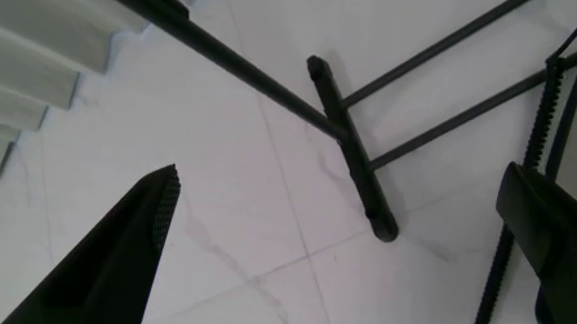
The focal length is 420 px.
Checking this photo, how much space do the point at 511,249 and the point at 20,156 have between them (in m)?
1.460

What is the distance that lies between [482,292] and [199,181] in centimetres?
65.6

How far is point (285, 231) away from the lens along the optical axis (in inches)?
33.97

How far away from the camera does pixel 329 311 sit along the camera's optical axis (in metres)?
0.778

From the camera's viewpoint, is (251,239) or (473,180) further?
(251,239)

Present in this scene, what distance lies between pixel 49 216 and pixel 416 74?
1.113 meters

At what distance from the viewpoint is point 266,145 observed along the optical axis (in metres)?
0.938

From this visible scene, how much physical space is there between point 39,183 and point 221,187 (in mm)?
712

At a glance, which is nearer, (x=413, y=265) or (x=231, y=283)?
(x=413, y=265)

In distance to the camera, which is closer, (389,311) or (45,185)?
(389,311)

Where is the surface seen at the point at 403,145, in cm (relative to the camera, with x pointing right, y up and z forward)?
(21.0, 3.0, 76.7)

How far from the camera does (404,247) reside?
732 mm

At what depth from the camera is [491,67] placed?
0.725m

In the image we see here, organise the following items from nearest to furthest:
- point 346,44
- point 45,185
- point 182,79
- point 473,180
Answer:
point 473,180, point 346,44, point 182,79, point 45,185

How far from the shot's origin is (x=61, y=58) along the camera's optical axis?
1.207 meters

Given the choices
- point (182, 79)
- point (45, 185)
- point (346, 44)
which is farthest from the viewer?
point (45, 185)

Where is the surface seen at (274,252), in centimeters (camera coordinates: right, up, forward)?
(-2.9, -18.8, 86.6)

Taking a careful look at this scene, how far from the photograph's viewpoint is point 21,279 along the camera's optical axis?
127.8 cm

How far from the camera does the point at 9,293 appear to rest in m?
1.293

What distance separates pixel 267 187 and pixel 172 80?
0.439 m

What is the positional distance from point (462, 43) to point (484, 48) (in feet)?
0.134

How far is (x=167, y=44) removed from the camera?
1180mm

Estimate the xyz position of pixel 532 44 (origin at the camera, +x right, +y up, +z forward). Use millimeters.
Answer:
(408, 197, 699)
